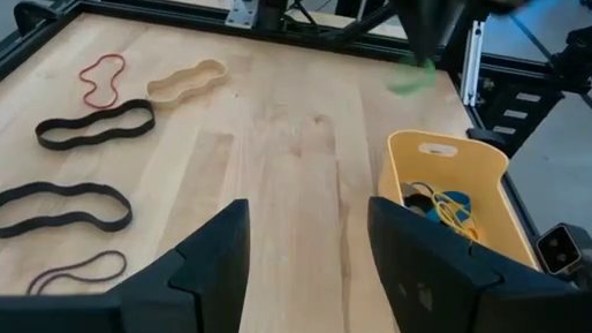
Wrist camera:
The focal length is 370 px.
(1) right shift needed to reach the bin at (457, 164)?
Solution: Yes
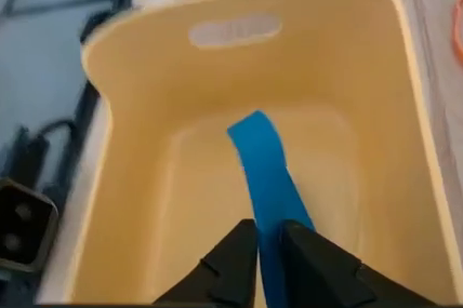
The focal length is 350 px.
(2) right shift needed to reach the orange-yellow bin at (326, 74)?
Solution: Yes
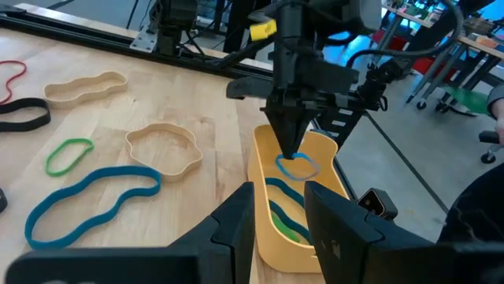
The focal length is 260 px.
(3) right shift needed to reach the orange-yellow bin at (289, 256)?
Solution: Yes
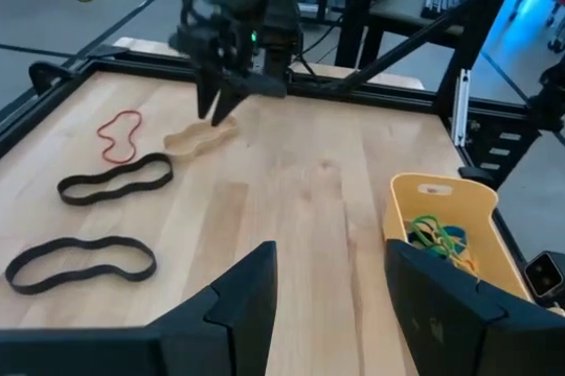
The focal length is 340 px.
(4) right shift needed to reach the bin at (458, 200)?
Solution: Yes
